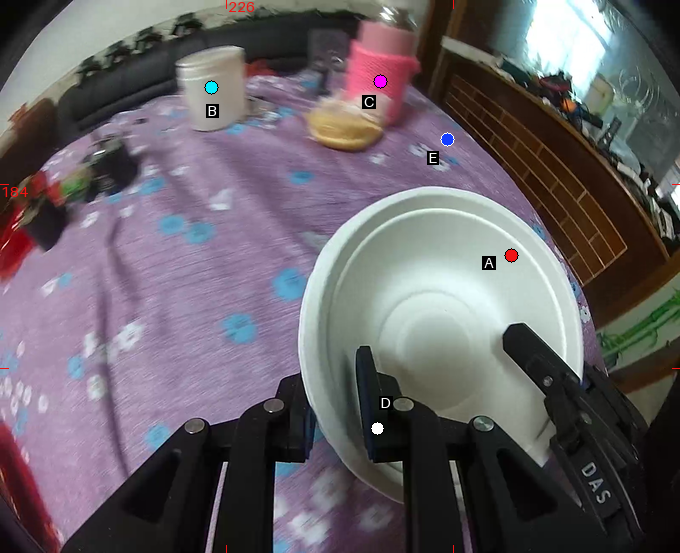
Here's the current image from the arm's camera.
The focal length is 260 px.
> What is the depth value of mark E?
11 inches
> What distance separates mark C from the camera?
9 inches
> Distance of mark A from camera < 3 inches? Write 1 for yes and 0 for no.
0
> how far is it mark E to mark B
12 inches
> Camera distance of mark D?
3 inches
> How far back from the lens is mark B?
8 inches
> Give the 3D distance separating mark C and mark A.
10 inches
